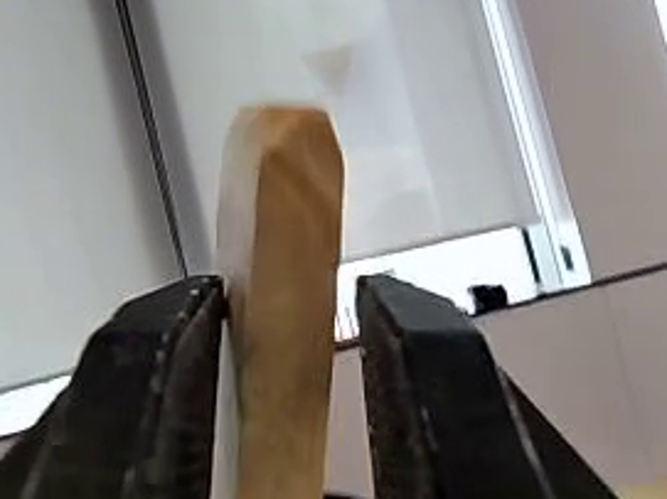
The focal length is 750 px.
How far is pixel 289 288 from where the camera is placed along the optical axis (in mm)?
96

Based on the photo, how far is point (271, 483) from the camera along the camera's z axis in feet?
0.331

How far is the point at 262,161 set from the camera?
9.4cm

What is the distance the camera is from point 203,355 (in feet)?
0.280

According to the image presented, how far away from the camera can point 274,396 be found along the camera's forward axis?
0.099 metres
